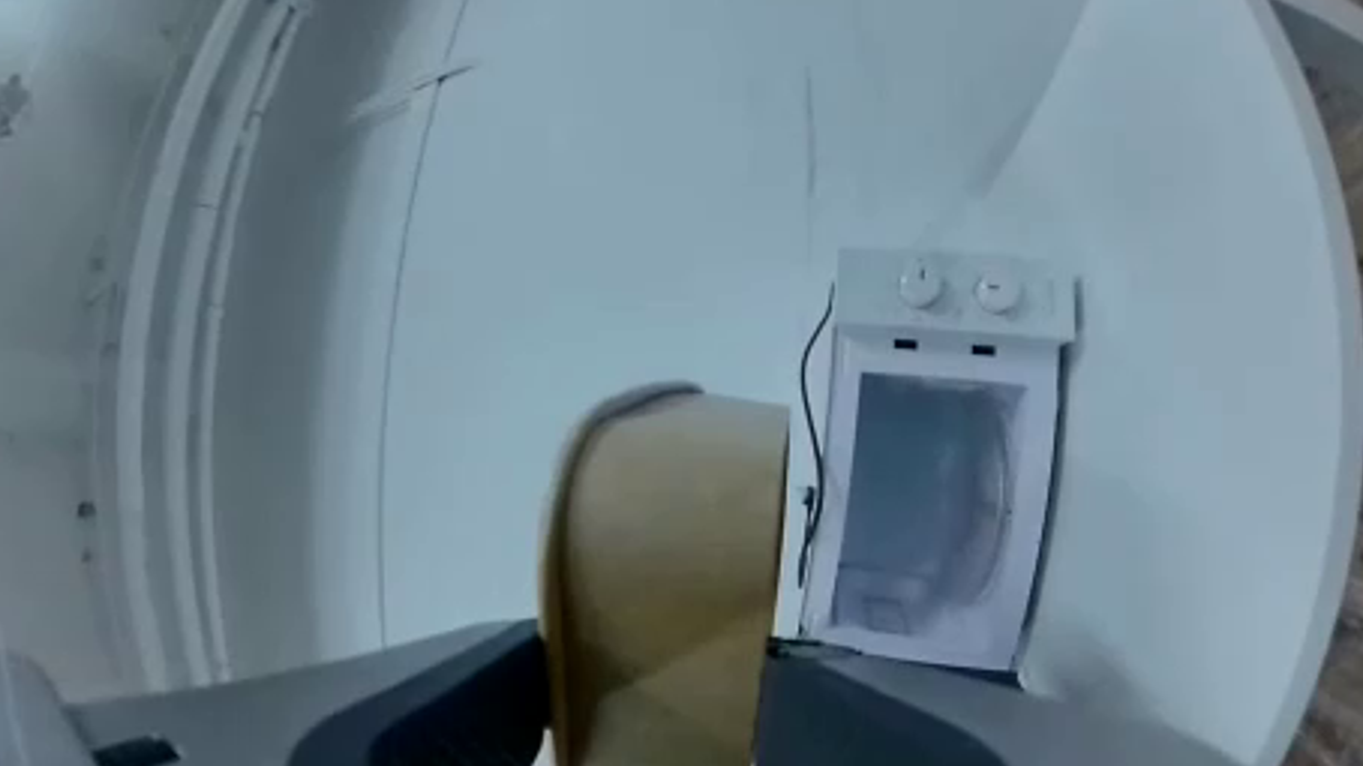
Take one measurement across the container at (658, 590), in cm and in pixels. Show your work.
Actual size ~ 4.7 cm
Edge pixels: (540, 577), (773, 606)
Size in pixels = sqrt((773 - 540)**2 + (606 - 577)**2) = 235 px
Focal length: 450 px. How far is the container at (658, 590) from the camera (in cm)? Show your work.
Distance from the camera = focal length * actual size / size in pixels = 450 * 4.7 / 235 = 9.0 cm
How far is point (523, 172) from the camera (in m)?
1.081
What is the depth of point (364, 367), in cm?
134.4
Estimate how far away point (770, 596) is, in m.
0.082
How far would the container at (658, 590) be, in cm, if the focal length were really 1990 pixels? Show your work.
Distance from the camera = focal length * actual size / size in pixels = 1990 * 4.7 / 235 = 39.8 cm
